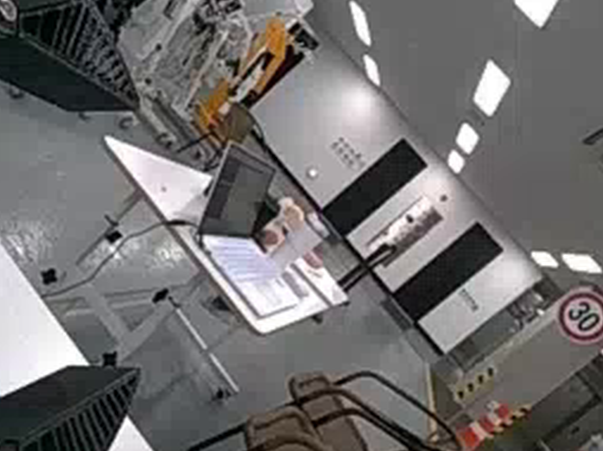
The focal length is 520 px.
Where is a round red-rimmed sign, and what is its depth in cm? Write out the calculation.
Pixel: (585, 309)
Opposite edges: (585, 293), (585, 342)
Size in pixels = 342 - 293 = 49 px
Physical size ≈ 43.6 cm
Depth = focal length * physical size / size in pixels = 520 * 43.6 / 49 = 462.7 cm
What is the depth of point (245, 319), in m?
1.095
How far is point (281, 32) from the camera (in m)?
6.173
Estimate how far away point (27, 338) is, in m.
0.450
